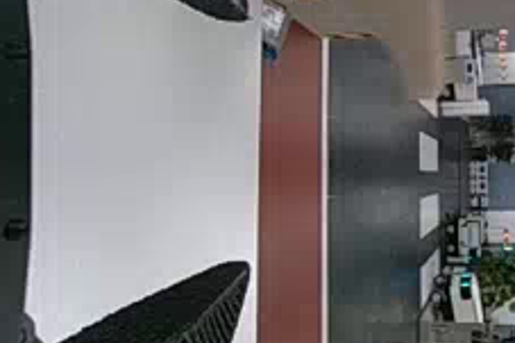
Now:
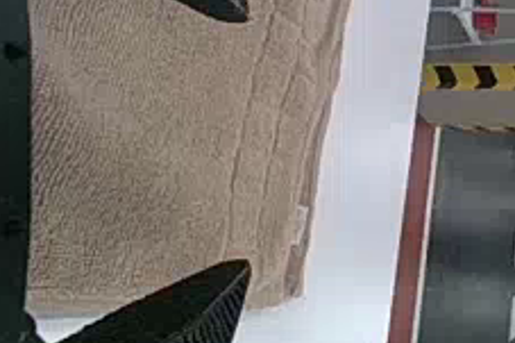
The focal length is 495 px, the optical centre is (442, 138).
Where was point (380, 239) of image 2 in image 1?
[234, 111]
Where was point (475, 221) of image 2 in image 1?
[374, 130]
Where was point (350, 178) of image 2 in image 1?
[192, 54]
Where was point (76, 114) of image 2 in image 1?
out of view
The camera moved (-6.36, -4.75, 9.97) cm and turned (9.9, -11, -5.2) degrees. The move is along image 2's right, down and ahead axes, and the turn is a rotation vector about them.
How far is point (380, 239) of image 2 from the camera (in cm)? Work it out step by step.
Same point in image 1: (234, 111)
Lens distortion: small
Without the rotation = (234, 111) rotated by (-9.9, 11, 5.2) degrees = (338, 182)
Parallax in y = 182 - 239 = -57 px
Pixels from centre = 182 - 138 = 44 px
Depth = (focal length · move down - pixels from centre · move ahead) / parallax = (495 · (-4.75) - 44 · 9.97) / (-57) = (-2351.25 - 438.68) / (-57) = -2789.93 / (-57) = 48.9 cm
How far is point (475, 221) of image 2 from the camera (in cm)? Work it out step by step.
Same point in image 1: (374, 130)
Lens distortion: small
Without the rotation = (374, 130) rotated by (-9.9, 11, 5.2) degrees = (466, 214)
Parallax in x = 466 - 475 = -9 px, too small to triangulate
Estimated depth ≈ 431.9 cm
